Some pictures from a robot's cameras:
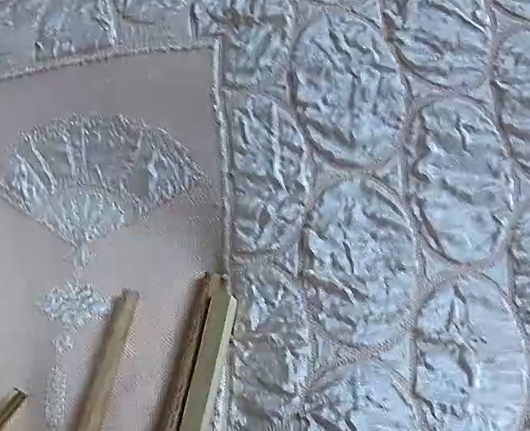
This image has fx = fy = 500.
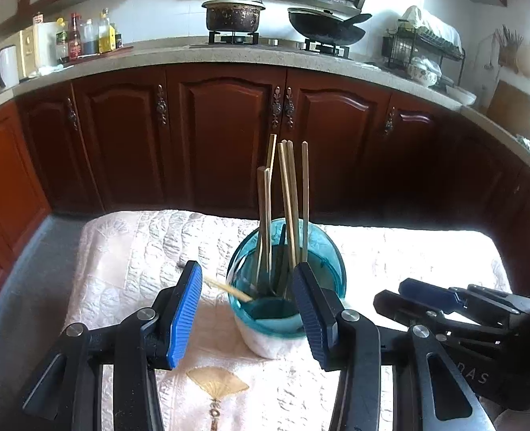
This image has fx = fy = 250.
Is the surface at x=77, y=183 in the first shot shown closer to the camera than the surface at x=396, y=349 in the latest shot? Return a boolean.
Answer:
false
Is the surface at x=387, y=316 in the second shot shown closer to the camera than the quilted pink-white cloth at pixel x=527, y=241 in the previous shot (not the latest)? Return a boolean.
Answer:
false
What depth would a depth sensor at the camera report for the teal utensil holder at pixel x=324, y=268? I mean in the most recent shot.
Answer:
about 26.3cm
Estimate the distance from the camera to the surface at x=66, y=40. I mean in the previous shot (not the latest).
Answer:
about 15.3cm
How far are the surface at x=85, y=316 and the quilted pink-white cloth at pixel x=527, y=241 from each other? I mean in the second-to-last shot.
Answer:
about 12.5cm
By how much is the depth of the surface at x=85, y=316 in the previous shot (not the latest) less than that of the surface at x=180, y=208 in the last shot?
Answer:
91.3cm
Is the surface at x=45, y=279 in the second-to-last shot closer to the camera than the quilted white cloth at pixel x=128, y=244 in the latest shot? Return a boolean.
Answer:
true
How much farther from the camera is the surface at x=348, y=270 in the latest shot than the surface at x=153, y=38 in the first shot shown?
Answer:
22.6cm
